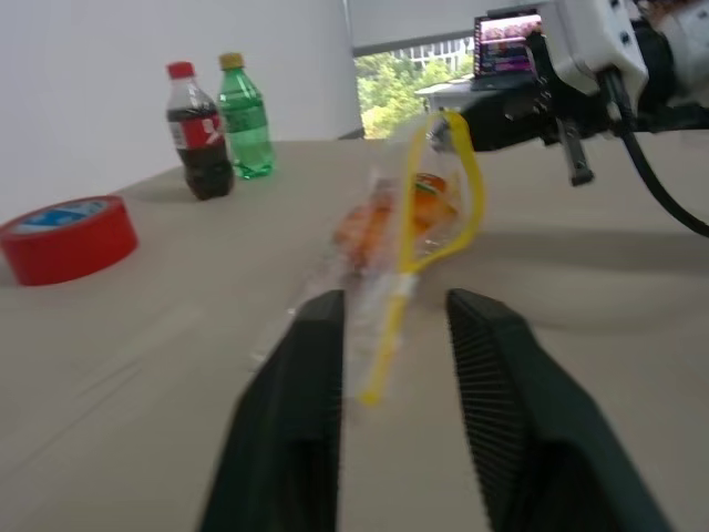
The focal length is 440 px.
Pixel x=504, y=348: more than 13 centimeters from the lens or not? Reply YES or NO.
NO

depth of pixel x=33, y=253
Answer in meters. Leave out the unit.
0.376

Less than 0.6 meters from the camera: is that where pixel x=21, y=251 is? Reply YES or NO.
YES

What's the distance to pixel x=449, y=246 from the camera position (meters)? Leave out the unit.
0.307

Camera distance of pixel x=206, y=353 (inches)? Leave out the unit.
10.3

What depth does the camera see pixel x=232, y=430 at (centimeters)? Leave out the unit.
7.0

